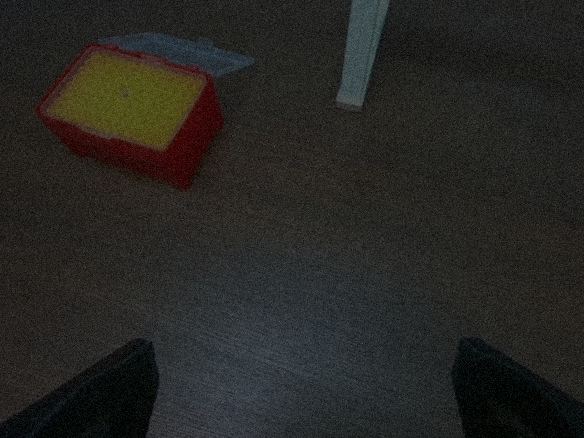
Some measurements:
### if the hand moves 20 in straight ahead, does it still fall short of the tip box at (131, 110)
no

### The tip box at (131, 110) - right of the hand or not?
no

